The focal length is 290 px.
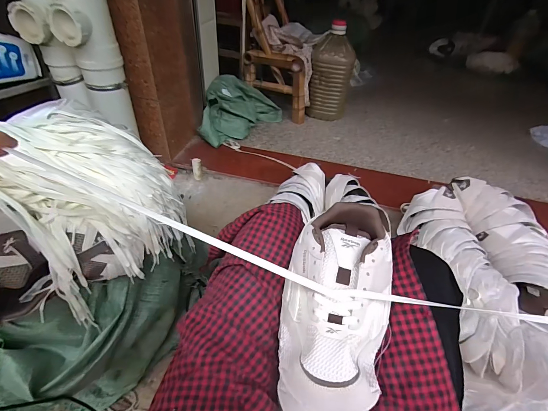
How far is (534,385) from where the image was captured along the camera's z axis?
2.164ft

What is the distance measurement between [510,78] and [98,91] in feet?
7.826

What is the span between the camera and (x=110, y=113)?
2.868 ft

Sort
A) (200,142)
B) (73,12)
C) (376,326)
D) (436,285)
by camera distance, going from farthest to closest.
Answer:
(200,142) → (73,12) → (436,285) → (376,326)

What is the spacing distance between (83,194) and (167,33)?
2.399ft

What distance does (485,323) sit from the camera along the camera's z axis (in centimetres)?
64.1

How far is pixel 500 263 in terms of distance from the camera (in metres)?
0.771

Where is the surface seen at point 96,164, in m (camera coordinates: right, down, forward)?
(-0.267, -0.062, 0.442)

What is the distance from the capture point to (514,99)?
1.736 m

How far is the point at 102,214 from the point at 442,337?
0.469 metres

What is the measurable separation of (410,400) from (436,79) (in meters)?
2.163

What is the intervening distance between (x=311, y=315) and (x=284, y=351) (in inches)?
2.19

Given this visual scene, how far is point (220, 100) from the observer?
1.212m

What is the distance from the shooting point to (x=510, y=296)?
2.141 feet

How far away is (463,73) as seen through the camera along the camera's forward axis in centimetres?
202.4

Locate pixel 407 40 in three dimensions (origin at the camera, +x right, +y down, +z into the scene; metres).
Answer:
(1.073, -1.332, 2.369)

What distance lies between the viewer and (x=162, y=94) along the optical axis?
38.48 inches

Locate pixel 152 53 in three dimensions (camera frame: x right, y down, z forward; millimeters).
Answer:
(-366, -456, 885)

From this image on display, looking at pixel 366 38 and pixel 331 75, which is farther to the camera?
pixel 366 38

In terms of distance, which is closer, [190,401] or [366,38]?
[190,401]

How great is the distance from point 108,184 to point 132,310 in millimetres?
260

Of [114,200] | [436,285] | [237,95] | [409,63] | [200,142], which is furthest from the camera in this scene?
[409,63]

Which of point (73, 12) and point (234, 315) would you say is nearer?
point (234, 315)
